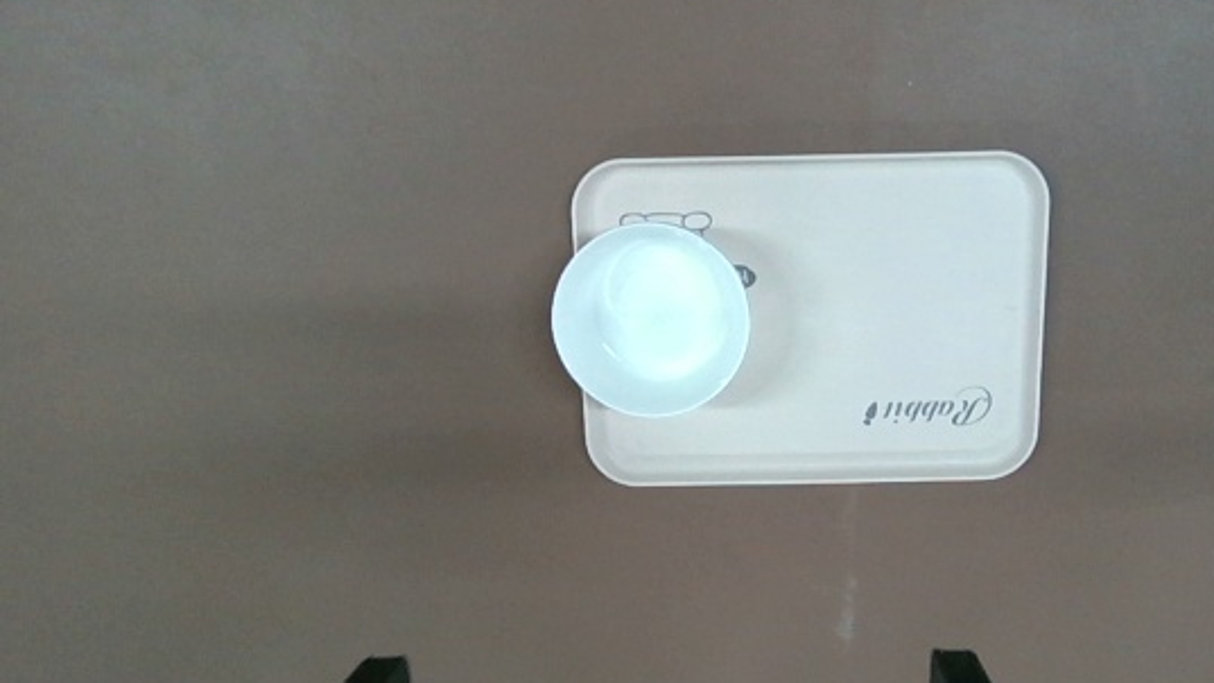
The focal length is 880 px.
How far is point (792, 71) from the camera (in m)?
0.551
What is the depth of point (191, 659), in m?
0.645
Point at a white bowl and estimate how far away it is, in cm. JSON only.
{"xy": [649, 306], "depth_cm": 56.6}
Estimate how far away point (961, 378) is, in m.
0.591
